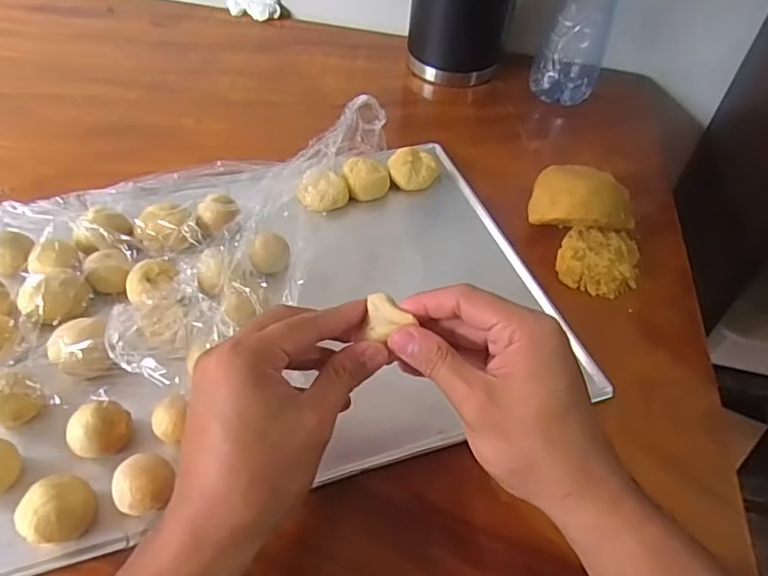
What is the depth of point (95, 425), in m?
0.338
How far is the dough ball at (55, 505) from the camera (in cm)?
31.7
